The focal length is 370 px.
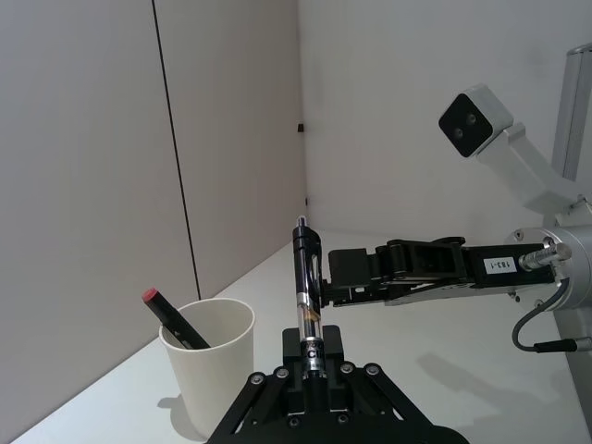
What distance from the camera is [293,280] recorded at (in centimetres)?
67.5

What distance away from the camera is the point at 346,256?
183 millimetres

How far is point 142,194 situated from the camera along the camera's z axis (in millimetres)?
474

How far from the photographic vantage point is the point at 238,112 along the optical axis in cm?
62.7

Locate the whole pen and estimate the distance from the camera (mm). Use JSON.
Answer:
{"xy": [307, 288], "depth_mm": 165}

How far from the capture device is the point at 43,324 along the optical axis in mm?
376

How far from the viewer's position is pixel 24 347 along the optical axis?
363mm

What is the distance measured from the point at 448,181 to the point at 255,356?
511mm

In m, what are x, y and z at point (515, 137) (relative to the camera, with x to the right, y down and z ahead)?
(0.166, -0.060, 0.275)

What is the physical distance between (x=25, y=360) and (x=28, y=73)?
0.283 m

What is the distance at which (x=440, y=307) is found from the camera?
56.9 centimetres

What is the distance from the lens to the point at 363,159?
2.604 feet

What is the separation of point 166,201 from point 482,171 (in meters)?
0.577

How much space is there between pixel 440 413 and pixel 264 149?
1.711 feet

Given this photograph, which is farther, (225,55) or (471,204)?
(471,204)

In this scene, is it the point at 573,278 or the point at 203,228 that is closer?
the point at 573,278

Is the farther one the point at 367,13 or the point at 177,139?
the point at 367,13

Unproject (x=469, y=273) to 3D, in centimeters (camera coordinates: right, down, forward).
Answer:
(10.4, 3.4, 22.0)
